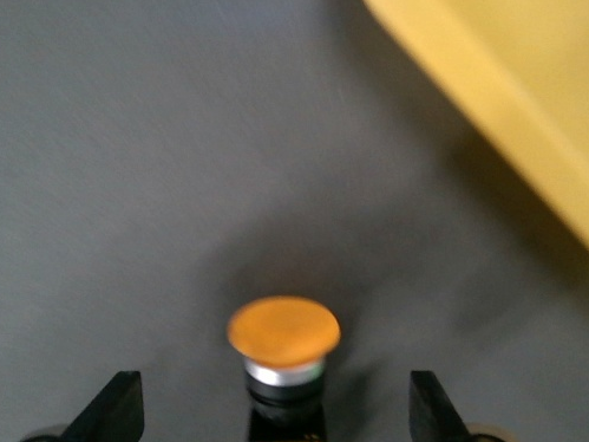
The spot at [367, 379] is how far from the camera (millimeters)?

roughly 191 millimeters

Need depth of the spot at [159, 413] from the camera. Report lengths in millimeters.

roughly 193 millimeters

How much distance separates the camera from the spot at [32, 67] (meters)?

roughly 0.157 meters

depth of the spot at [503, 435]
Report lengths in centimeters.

roughly 18.4 centimeters

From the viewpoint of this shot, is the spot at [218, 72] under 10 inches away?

yes

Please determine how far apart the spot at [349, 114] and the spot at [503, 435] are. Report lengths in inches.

roughly 5.6 inches

